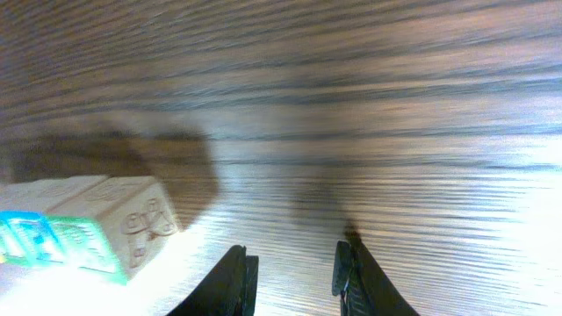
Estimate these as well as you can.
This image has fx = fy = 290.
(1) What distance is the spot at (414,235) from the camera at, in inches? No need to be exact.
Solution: 3
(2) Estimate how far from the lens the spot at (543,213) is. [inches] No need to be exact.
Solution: 3
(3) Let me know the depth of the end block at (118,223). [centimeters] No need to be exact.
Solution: 10
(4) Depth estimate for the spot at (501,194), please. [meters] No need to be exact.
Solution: 0.07
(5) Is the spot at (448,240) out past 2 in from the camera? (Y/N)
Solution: Y
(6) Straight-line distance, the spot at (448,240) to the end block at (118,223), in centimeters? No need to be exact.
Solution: 11
